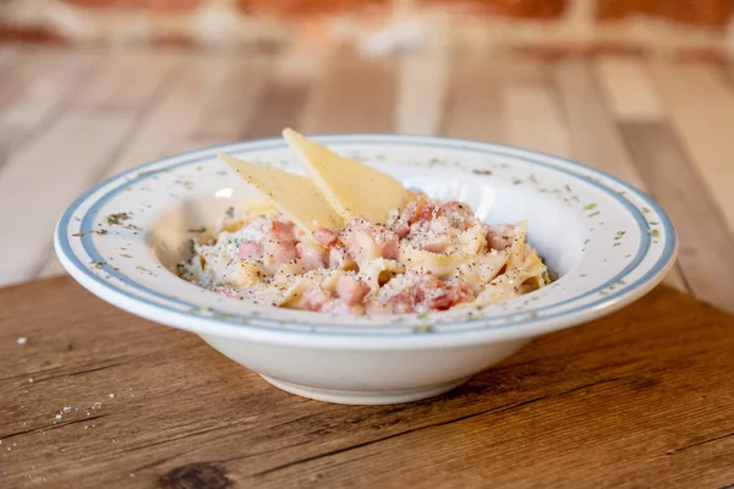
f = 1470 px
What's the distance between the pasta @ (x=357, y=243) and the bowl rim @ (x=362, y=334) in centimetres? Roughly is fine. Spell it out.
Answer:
ten centimetres
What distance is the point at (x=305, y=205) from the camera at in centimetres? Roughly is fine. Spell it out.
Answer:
sixty-nine centimetres
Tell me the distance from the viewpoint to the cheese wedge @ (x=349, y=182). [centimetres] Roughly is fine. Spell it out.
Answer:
seventy centimetres
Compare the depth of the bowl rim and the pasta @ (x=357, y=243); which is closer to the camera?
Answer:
the bowl rim
